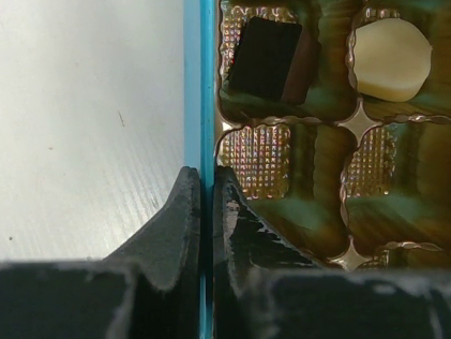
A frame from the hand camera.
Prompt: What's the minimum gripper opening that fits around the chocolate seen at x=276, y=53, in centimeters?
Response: 3.6

